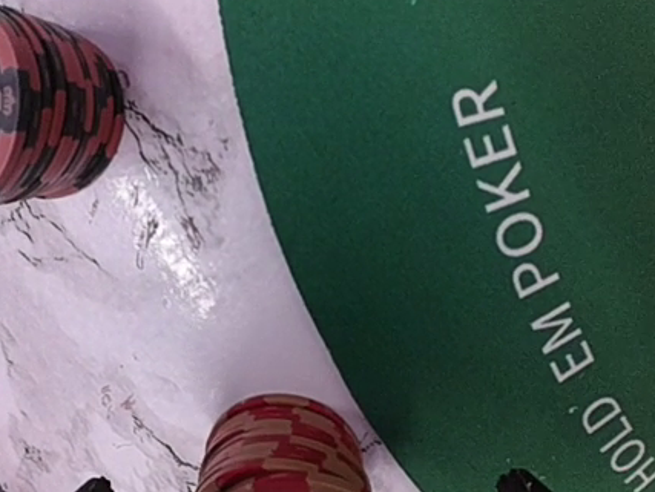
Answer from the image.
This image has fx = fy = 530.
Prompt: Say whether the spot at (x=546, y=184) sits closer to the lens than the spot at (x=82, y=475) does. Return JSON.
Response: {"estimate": true}

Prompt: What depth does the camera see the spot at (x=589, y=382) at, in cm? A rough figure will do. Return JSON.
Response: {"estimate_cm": 11}

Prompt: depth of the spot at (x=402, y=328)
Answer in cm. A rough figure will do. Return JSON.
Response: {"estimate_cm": 11}

